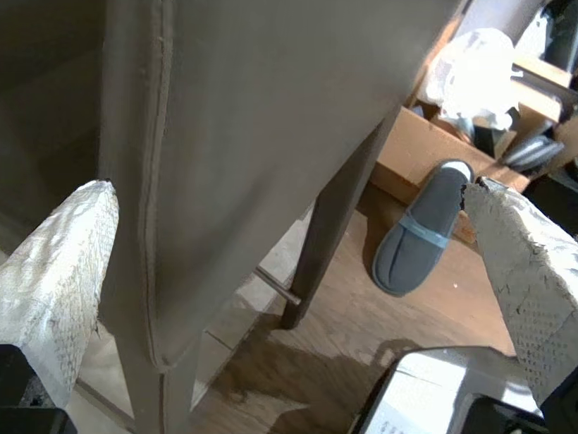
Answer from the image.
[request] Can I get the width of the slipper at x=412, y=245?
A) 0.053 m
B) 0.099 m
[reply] B) 0.099 m
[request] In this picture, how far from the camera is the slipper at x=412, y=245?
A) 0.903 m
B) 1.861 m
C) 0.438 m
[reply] A) 0.903 m
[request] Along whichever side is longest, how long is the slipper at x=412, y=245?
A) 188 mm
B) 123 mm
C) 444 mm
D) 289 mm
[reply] D) 289 mm
